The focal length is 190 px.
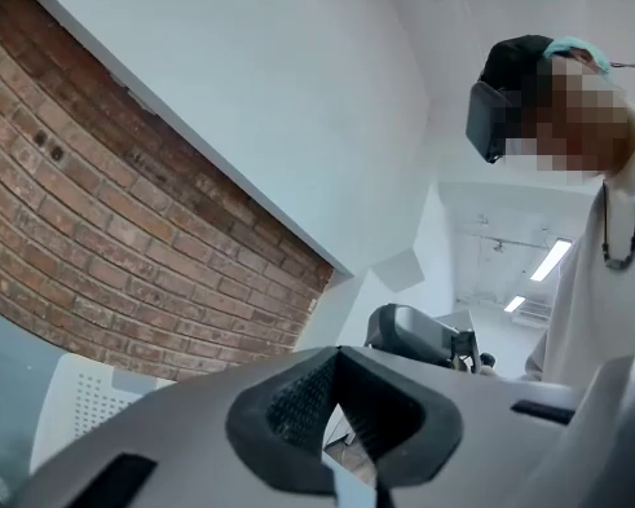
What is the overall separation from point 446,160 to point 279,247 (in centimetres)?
116.8

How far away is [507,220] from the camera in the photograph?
70.91 inches

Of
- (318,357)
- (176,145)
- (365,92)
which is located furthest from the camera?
(365,92)

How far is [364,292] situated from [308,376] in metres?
0.850

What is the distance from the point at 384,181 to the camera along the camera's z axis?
960 millimetres

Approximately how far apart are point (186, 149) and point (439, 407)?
67.2 centimetres

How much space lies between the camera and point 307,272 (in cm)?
88.6

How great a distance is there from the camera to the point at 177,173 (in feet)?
1.512

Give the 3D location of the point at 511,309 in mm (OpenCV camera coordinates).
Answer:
(4384, 1293, 3120)

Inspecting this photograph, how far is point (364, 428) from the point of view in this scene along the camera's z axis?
3.03 inches

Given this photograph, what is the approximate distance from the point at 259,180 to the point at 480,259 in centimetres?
368.5

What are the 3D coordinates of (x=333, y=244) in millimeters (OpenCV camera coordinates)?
(60, -35, 753)

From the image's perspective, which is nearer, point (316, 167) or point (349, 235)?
point (316, 167)

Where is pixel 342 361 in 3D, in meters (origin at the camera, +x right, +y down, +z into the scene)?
(0.013, 0.060, 0.100)

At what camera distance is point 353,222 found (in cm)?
82.6

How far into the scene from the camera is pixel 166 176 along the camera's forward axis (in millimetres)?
442

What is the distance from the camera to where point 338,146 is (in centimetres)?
68.0

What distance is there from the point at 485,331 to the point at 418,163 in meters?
4.934

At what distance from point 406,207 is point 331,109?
1.897 ft

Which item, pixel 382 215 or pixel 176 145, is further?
pixel 382 215

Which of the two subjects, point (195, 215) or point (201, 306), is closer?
point (195, 215)

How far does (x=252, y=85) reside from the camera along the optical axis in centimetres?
41.6

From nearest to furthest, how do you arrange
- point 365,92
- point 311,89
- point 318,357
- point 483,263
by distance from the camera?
1. point 318,357
2. point 311,89
3. point 365,92
4. point 483,263
